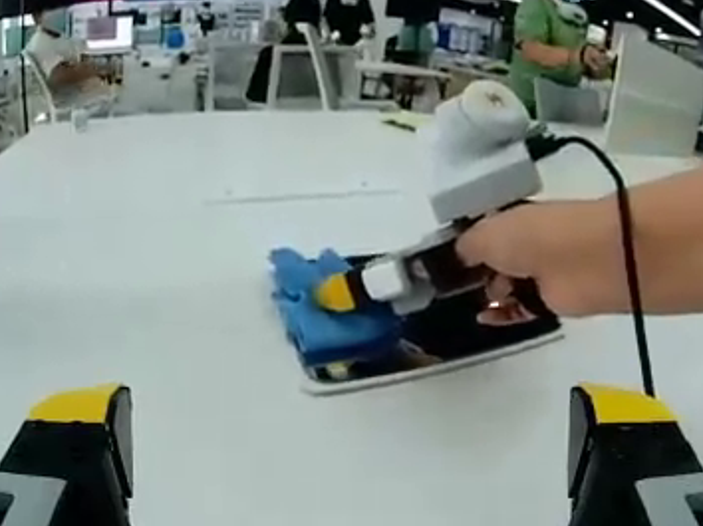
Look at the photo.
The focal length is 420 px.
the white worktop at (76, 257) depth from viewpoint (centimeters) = 37
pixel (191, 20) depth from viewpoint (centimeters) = 523
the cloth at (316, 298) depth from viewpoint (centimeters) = 32
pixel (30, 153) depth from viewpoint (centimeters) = 65
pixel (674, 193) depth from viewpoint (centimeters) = 16
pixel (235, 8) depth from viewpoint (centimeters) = 530
